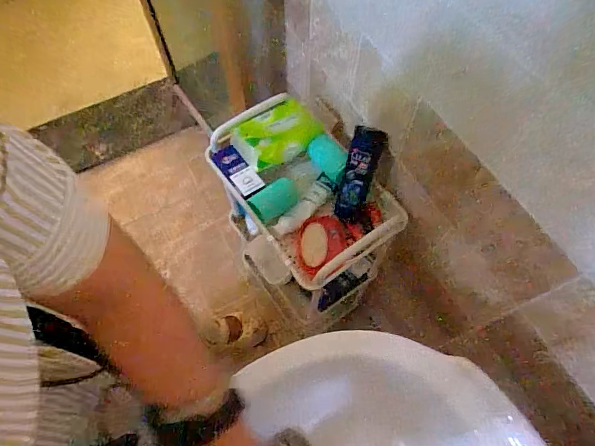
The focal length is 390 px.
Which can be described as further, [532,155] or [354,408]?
[532,155]

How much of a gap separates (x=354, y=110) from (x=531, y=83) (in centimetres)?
32.2

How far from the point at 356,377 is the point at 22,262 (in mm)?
434

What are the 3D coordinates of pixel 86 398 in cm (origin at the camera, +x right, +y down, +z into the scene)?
(-18.8, 15.7, 35.5)

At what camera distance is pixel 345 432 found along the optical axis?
53.0 cm

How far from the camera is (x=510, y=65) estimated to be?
0.534 metres

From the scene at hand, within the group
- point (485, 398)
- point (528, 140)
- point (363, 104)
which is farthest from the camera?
point (363, 104)

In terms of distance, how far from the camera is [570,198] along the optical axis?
25.20 inches

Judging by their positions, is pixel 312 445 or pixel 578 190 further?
pixel 578 190

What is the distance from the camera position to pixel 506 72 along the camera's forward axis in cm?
54.6

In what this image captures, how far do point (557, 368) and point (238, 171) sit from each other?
617 mm

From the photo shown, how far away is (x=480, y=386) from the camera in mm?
506

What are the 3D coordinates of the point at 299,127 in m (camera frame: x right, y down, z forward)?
(0.004, -0.188, 0.774)

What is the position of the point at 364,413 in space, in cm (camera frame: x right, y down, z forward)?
(9.1, 25.9, 53.5)

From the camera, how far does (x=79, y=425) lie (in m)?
0.352

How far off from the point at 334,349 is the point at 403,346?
0.095 meters

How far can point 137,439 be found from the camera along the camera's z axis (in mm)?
369

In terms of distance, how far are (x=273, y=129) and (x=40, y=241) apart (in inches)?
21.89

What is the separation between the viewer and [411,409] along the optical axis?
0.524 m

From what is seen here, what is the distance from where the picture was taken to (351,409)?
0.539m

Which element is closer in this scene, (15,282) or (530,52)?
(15,282)

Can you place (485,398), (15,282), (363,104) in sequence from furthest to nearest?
(363,104) → (485,398) → (15,282)
